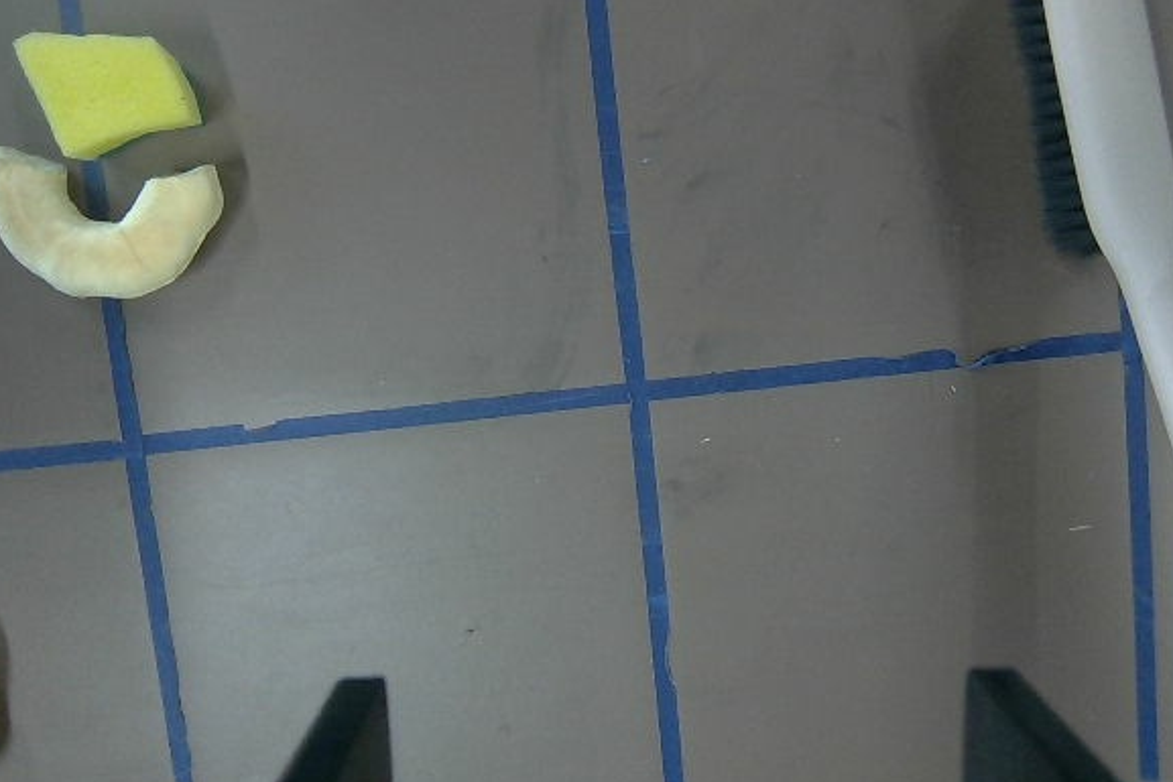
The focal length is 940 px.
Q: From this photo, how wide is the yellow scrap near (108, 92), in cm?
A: 6.2 centimeters
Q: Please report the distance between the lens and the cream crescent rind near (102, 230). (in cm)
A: 42.4 centimeters
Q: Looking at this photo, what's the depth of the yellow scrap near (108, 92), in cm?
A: 41.5 centimeters
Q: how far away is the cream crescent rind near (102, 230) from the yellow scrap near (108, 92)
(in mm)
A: 61 millimeters
